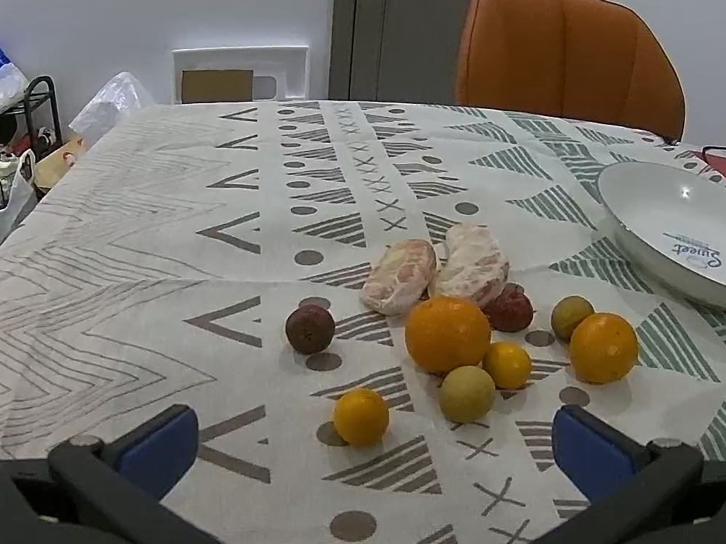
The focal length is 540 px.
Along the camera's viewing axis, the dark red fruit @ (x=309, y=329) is 27 cm out.
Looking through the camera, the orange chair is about 87 cm away.
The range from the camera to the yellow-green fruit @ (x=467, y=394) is 24 cm.
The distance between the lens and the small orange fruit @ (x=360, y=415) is 23 cm.
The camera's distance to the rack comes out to 159 cm.
